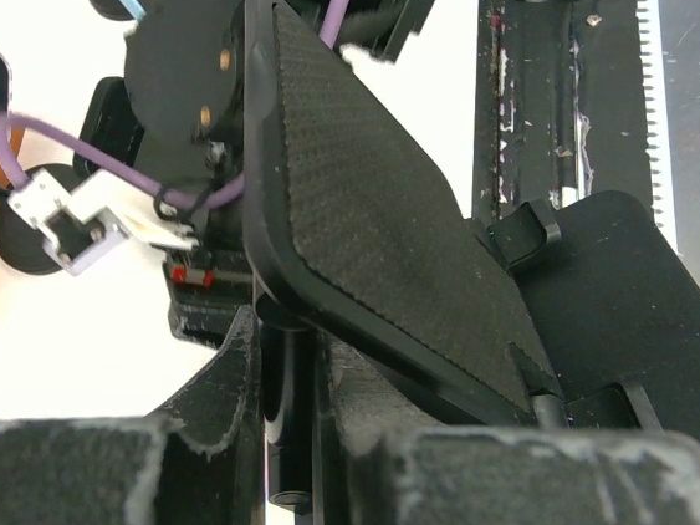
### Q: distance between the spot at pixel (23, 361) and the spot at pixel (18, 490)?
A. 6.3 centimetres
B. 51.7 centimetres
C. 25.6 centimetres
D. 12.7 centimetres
B

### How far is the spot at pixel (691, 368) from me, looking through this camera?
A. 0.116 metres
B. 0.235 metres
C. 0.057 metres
A

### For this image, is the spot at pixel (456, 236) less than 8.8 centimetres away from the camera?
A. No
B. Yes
A

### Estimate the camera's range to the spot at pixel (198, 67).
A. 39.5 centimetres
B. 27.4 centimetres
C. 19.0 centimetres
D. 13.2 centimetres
C

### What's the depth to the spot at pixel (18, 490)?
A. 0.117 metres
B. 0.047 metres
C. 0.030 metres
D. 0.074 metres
C

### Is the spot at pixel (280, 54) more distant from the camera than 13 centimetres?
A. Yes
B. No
B

